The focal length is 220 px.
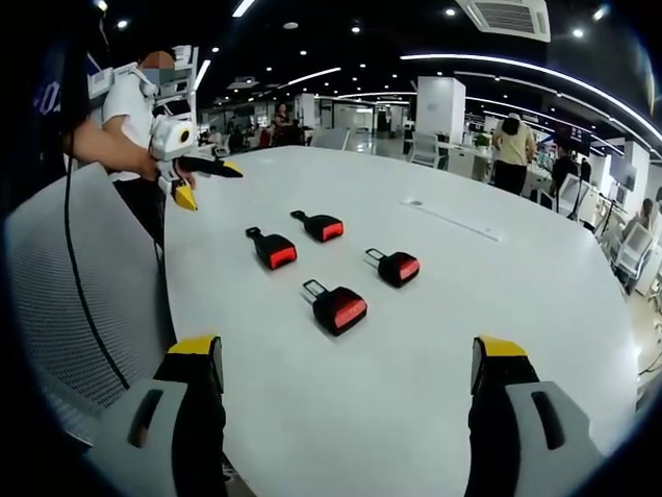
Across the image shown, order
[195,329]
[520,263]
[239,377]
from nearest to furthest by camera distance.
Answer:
[239,377], [195,329], [520,263]

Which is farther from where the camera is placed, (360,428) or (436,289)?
(436,289)

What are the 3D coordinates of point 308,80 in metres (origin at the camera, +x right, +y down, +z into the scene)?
(-0.707, -4.943, 5.144)

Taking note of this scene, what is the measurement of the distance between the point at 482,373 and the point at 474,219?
1.938 ft

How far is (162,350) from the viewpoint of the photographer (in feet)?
0.672

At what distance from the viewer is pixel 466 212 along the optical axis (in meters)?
0.572

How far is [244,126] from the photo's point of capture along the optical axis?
541.5 cm

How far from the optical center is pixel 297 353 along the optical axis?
0.699 feet

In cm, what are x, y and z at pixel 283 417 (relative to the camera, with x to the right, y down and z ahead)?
(-4.3, 14.9, 15.0)

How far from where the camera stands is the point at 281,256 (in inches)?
13.15

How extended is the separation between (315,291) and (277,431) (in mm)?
190

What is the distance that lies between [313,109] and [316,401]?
692.7 centimetres

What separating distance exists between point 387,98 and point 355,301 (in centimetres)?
686.4

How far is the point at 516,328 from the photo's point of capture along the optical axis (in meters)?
0.211

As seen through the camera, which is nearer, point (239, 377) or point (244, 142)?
point (239, 377)

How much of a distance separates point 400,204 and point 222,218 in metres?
0.486

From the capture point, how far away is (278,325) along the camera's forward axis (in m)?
0.246

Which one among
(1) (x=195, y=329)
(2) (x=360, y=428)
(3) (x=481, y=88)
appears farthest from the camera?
(3) (x=481, y=88)

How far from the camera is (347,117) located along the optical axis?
18.452ft

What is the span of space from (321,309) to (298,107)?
6.877 m

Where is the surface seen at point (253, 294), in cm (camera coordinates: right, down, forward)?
(-10.8, 6.4, 29.1)

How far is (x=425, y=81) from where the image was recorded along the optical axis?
144.28 inches

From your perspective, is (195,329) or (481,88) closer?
(195,329)
